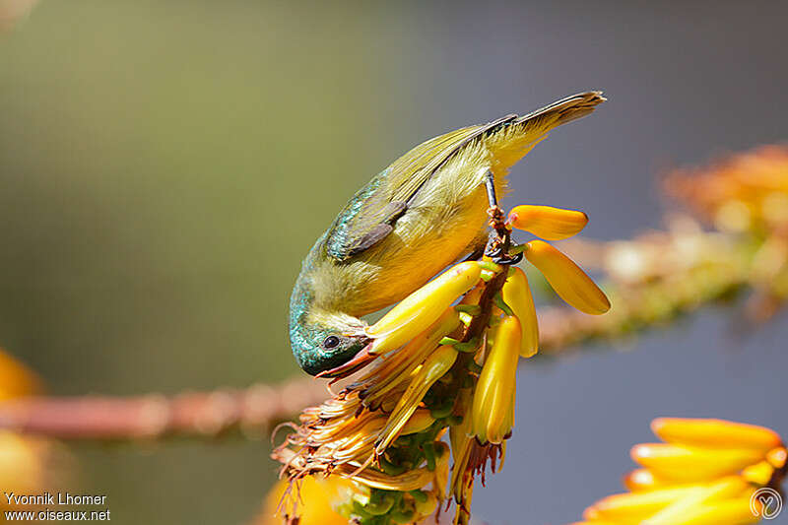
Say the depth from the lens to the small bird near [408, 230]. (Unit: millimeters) 270mm.
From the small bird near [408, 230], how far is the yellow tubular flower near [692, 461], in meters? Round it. 0.09m.
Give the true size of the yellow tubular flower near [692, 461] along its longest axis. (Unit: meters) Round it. 0.03m.
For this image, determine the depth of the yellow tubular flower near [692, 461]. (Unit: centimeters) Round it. 28cm.
